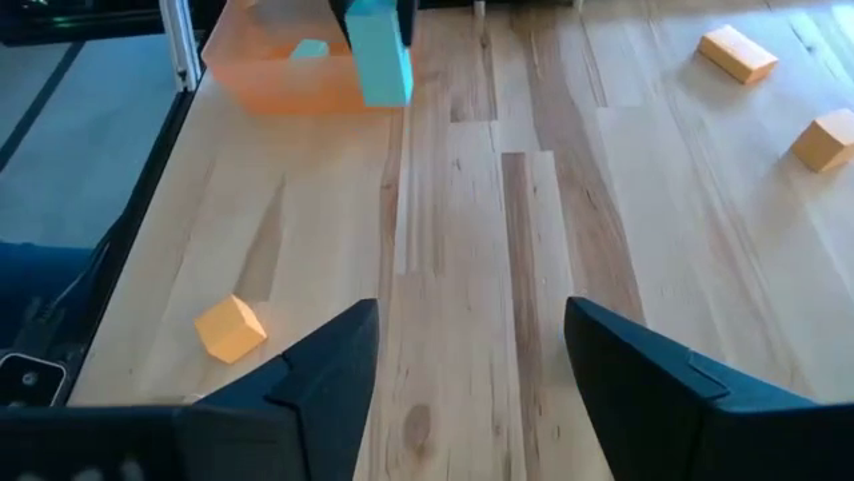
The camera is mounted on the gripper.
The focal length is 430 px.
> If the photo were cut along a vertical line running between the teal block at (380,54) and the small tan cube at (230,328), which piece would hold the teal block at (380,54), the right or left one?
right
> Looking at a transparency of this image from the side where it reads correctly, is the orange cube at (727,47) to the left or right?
right
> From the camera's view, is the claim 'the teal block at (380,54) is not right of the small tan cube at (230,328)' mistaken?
yes
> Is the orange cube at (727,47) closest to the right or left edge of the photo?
right
